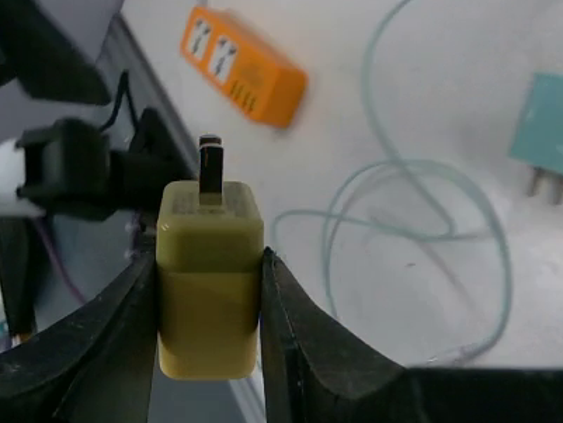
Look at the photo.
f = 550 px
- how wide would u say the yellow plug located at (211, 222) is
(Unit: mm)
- approx. 25 millimeters
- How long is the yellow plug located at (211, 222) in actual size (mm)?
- approx. 64 millimeters
